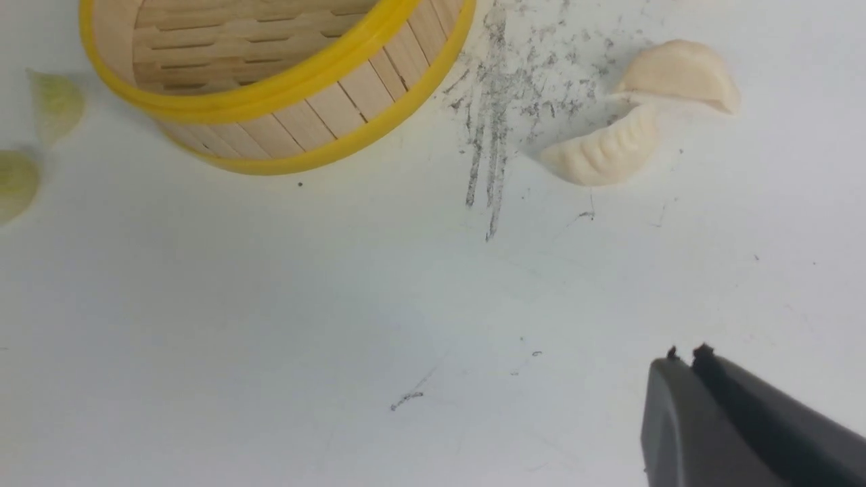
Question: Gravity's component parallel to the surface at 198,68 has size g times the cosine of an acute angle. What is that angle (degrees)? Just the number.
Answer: 83

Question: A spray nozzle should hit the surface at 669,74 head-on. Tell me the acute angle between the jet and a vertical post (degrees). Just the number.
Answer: 69

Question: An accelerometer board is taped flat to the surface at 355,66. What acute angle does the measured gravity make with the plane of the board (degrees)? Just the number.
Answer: 3

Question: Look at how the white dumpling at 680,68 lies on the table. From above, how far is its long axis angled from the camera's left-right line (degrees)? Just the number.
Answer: 23

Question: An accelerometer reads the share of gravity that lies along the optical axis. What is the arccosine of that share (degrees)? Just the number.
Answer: 30

